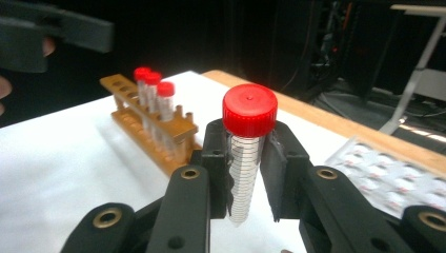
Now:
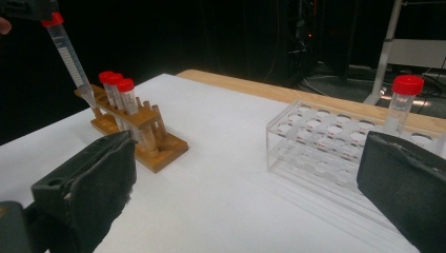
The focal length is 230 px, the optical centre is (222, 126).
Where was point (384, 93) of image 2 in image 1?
[403, 122]
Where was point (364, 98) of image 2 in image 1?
[382, 124]
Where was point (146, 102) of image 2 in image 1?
[180, 108]
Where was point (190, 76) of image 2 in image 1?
[217, 78]
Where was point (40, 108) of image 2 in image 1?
[56, 84]
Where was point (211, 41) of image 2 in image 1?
[236, 41]
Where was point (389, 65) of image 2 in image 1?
[414, 95]
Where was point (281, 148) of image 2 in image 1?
hidden
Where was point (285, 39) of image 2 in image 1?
[311, 51]
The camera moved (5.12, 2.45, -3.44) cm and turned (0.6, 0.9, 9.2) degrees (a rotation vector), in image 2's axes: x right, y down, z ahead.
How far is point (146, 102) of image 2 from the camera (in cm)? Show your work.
In image 1: (180, 108)
Lens distortion: small
With the camera's turn undone = (180, 108) rotated by (-0.6, -0.9, -9.2) degrees = (174, 118)
Shift in x = 174 − 146 = 28 px
Pixels from centre = 174 − 222 = -48 px
Depth = (focal length × move right − pixels from centre × move ahead) ÷ shift = (230 × 5.12 − (-48) × (-3.44)) ÷ 28 = (1177.6 − 165.12) ÷ 28 = 1012.48 ÷ 28 = 36.2 cm
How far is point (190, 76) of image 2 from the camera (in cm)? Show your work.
In image 1: (217, 78)
Lens distortion: small
With the camera's turn undone = (217, 78) rotated by (-0.6, -0.9, -9.2) degrees = (206, 82)
Shift in x = 206 − 190 = 16 px
Pixels from centre = 206 − 222 = -16 px
Depth = (focal length × move right − pixels from centre × move ahead) ÷ shift = (230 × 5.12 − (-16) × (-3.44)) ÷ 16 = (1177.6 − 55.04) ÷ 16 = 1122.56 ÷ 16 = 70.2 cm
